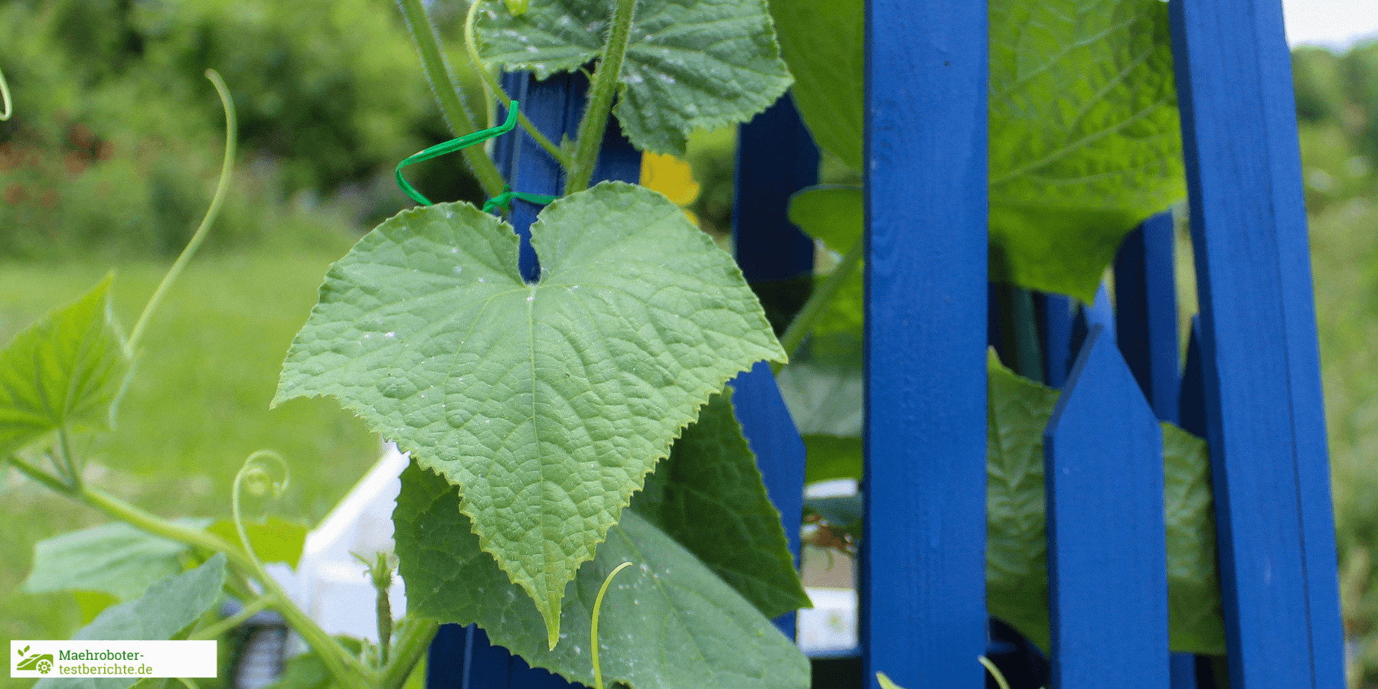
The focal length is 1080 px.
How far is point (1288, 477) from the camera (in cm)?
37.9
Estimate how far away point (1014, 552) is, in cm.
39.8
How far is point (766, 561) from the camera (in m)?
0.36
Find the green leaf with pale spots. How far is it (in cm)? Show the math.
Pixel: (533, 361)
Edge pixels: (280, 383), (776, 344)
Span in the image = sqrt((776 - 280)^2 + (383 - 344)^2) = 498 px
Actual span ≈ 13.5 cm
Distance from the camera = focal length * actual span / span in the image = 1080 * 13.5 / 498 = 29.3 cm
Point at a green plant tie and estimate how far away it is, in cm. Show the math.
Pixel: (452, 149)
Edge pixels: (397, 185), (516, 112)
Span in the image = sqrt((516 - 397)^2 + (185 - 112)^2) = 140 px
Actual span ≈ 4.4 cm
Distance from the camera = focal length * actual span / span in the image = 1080 * 4.4 / 140 = 33.9 cm
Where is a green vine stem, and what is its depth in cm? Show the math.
Pixel: (206, 218)
Edge pixels: (134, 353), (227, 89)
Span in the image = sqrt((227 - 134)^2 + (353 - 89)^2) = 280 px
Actual span ≈ 10.6 cm
Distance from the camera = focal length * actual span / span in the image = 1080 * 10.6 / 280 = 40.9 cm
